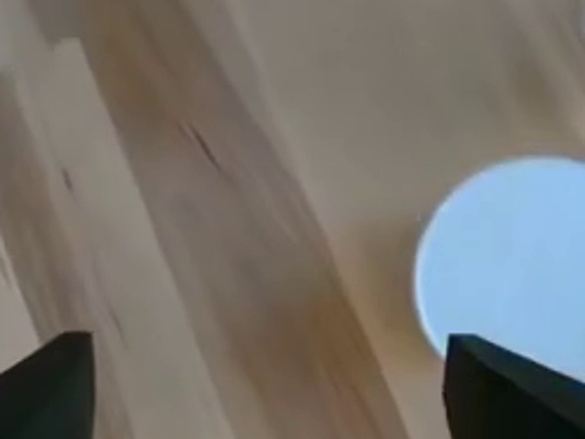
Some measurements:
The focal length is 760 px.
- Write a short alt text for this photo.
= A pale round object on a wooden surface, seen from above with dark gripper tips at the bottom edge.
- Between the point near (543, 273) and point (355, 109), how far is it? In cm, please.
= 9.1
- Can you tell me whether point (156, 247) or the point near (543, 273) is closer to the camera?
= point near (543, 273)
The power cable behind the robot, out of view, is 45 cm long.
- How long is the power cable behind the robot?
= The power cable is 45 cm long.
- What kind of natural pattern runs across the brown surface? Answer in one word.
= Woodgrain
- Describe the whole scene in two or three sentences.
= A slightly blurry close-up looks onto a wooden surface made of planks in lighter and darker brown tones. A plain, pale, round object is at the right side, partly cut off by the edge of the photo. Two dark gripper tips poke in along the bottom.
